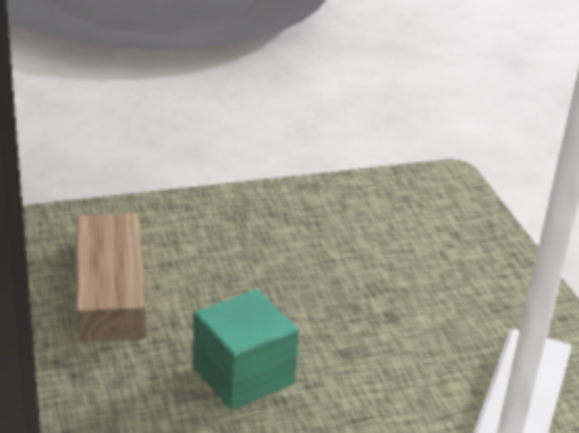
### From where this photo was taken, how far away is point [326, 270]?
0.600 m

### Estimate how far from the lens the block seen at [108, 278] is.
0.552 m

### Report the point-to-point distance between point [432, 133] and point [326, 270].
0.163 m

